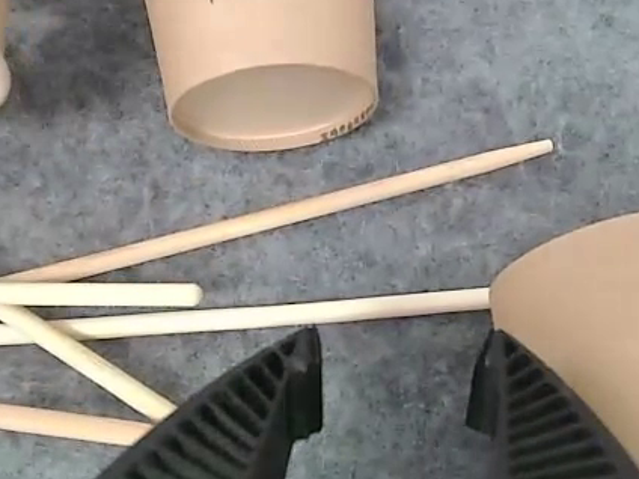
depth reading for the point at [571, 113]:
193 mm.
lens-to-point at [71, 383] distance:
175 mm.
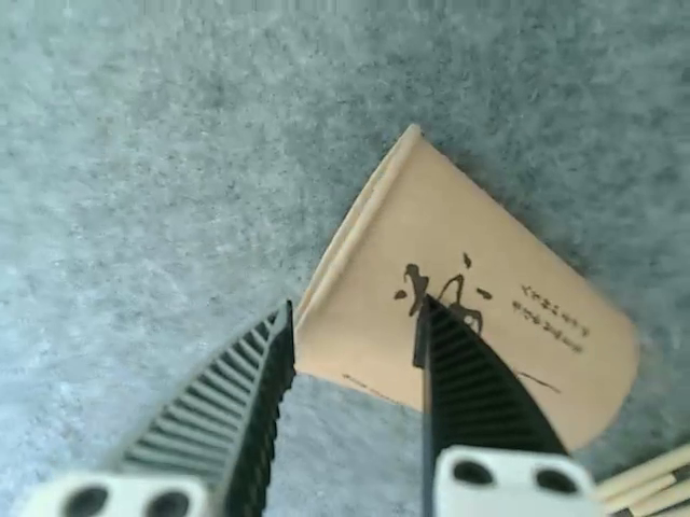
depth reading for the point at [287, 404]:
188 mm.
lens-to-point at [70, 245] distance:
199 mm.
